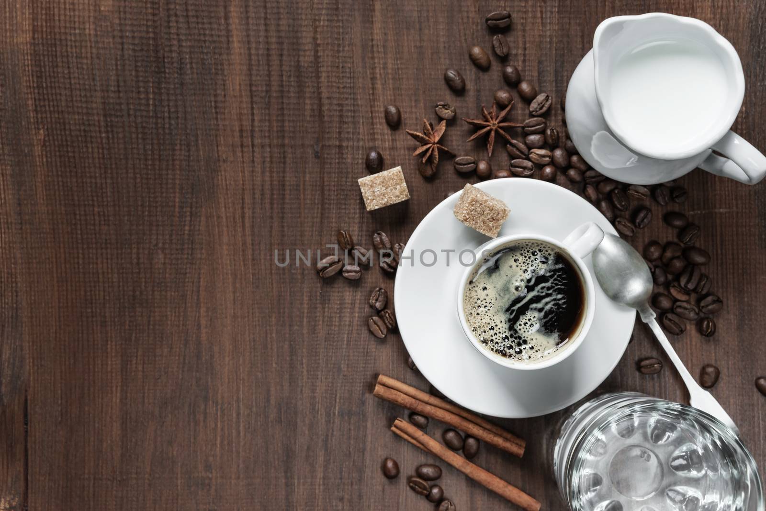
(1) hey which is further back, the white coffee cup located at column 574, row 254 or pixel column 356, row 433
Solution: Pixel column 356, row 433.
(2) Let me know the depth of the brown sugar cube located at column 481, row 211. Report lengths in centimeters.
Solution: 32.5 cm.
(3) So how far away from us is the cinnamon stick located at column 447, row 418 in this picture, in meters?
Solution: 0.369 m.
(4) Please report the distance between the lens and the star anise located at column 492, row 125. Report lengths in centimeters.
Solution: 36.2 cm.
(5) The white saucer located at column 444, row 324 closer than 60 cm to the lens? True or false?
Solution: True.
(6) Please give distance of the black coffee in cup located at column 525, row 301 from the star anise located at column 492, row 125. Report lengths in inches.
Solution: 3.8 in.
